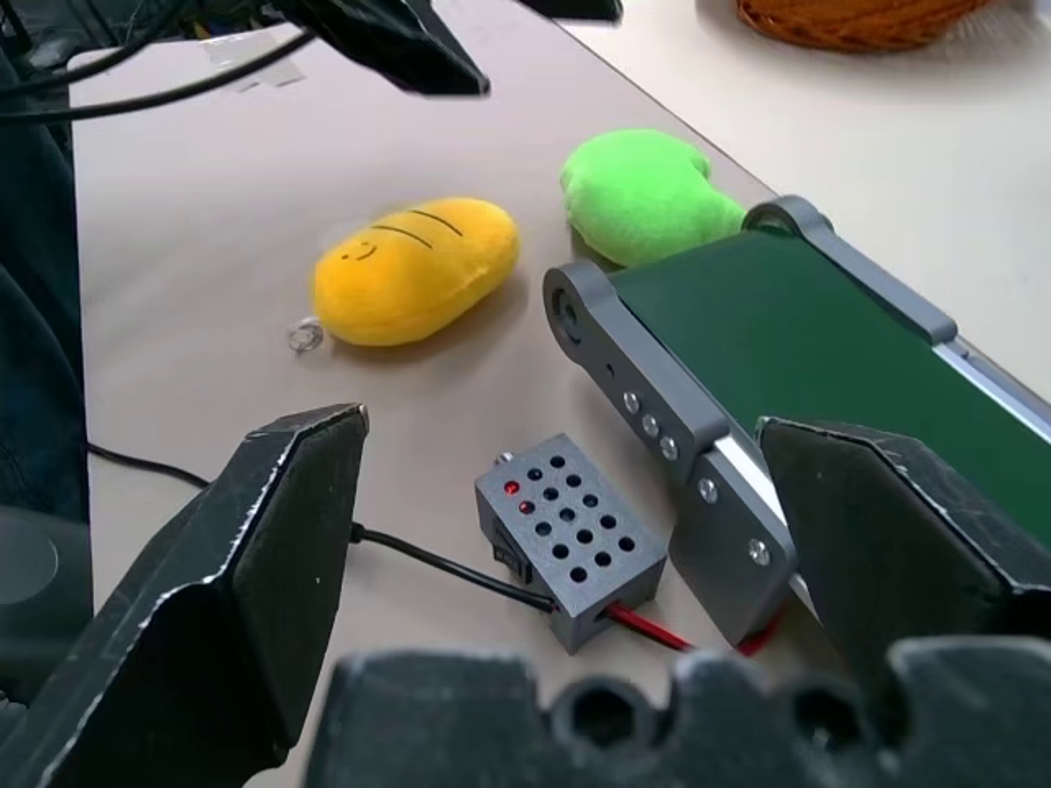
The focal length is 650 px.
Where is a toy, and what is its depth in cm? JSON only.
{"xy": [403, 278], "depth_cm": 29.2}
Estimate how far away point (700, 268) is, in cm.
25.6
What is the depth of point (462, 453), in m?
0.280
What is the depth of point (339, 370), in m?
0.311
